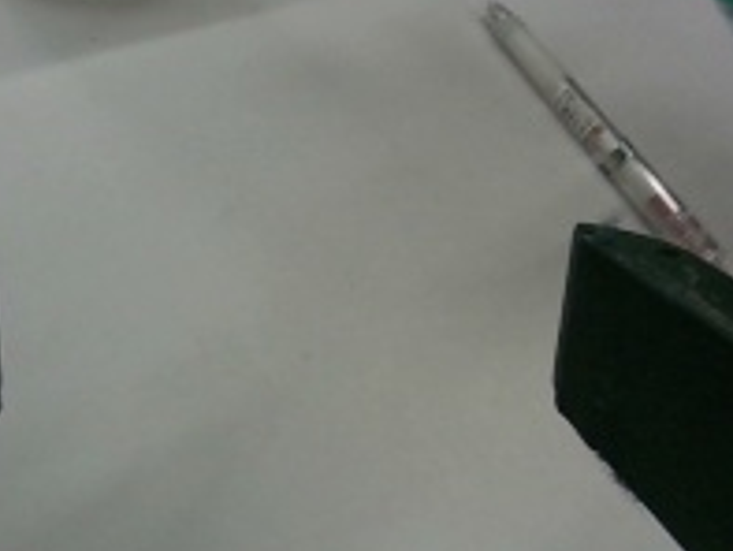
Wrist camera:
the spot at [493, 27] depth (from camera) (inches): 13
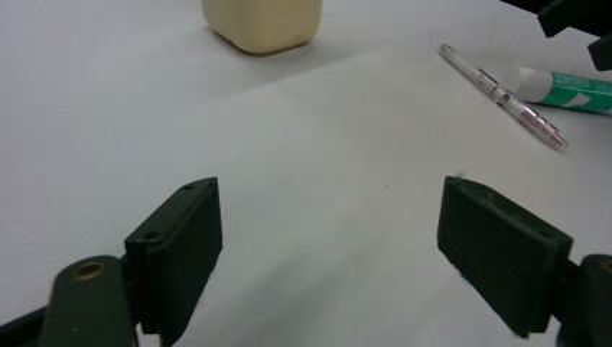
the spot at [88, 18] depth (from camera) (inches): 11
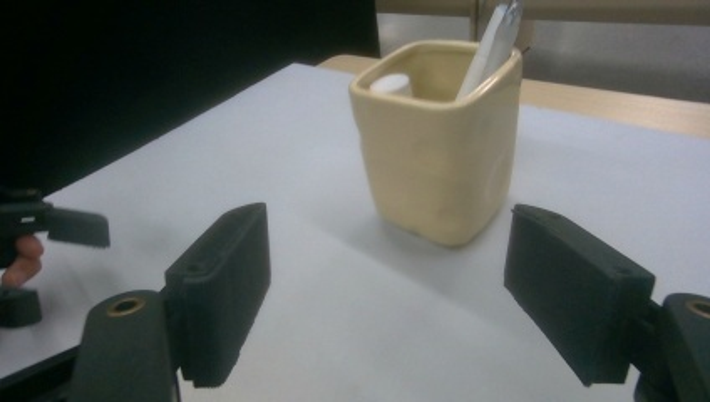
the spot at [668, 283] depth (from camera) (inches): 8
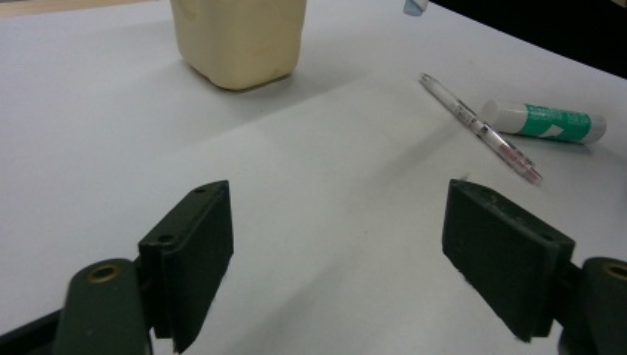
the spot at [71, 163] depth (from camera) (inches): 7
